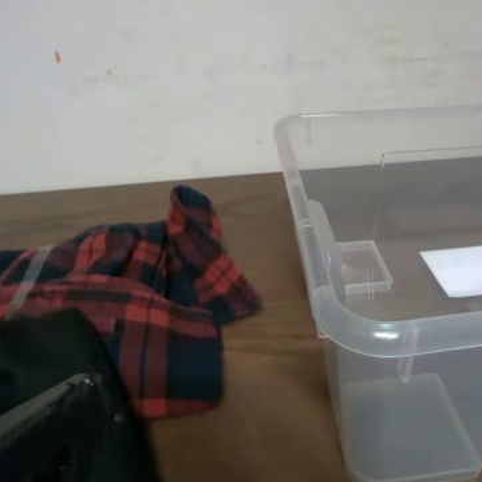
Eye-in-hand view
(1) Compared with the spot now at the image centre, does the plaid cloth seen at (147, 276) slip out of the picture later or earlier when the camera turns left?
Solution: later
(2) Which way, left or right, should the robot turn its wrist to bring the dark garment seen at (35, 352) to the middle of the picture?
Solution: left
